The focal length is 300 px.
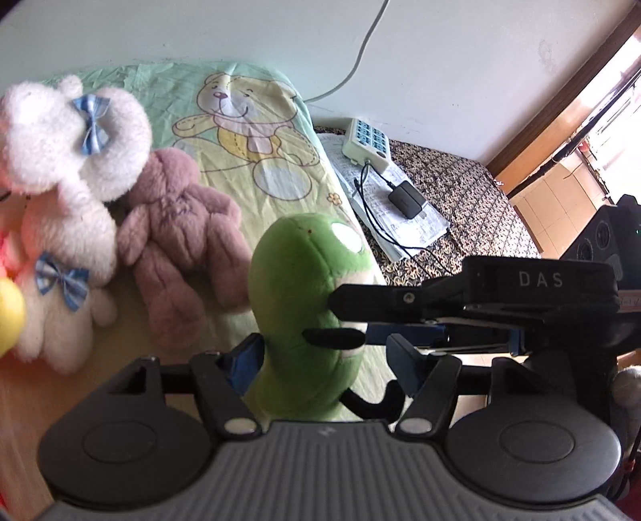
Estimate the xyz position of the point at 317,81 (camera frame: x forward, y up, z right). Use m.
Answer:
(0.491, 0.354, -0.026)

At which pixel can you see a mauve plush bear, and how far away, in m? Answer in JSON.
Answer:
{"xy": [180, 240], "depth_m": 0.178}

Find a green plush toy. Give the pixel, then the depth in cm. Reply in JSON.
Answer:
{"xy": [297, 288], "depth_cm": 13.7}

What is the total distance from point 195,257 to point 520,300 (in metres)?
0.186

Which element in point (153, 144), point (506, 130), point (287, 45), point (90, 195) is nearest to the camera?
point (90, 195)

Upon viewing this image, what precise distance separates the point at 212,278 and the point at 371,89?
1.826 ft

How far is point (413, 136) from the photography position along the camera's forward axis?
0.740 metres

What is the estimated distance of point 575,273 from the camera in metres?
0.087

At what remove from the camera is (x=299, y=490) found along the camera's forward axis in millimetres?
42

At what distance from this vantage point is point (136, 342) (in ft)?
0.545

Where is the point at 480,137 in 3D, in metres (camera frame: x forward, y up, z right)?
(0.835, 0.431, 0.500)

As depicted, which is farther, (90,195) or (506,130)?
(506,130)

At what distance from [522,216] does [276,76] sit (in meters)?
2.294

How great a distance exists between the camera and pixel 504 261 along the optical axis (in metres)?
0.098

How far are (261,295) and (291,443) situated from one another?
93 mm

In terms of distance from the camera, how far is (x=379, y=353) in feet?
0.799

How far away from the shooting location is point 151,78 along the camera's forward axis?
300 millimetres

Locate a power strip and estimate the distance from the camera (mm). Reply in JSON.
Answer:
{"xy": [367, 144], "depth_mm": 539}

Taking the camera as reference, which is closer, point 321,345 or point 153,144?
point 321,345

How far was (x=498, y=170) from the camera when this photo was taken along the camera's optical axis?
3.252 ft

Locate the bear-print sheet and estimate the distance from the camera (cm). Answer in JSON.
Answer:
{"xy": [248, 120], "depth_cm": 32.6}
